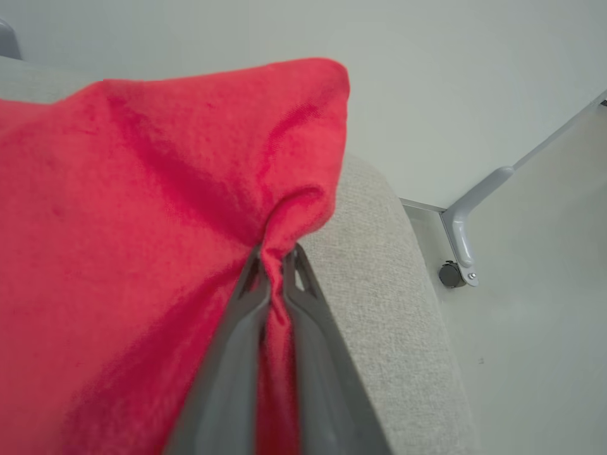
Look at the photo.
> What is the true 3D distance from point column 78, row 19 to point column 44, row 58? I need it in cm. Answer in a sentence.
The Euclidean distance from point column 78, row 19 to point column 44, row 58 measures 9.4 cm.
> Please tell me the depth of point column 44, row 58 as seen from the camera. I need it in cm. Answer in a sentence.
The z-distance from the camera to point column 44, row 58 is 42.8 cm.
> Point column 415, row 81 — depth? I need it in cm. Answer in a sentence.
The camera is separated from point column 415, row 81 by 52.8 cm.
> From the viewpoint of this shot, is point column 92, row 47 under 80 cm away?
Yes
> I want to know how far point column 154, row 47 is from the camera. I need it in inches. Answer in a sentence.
Looking through the camera, point column 154, row 47 is about 17.5 in away.
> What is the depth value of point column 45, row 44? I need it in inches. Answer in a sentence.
The camera is separated from point column 45, row 44 by 16.3 in.
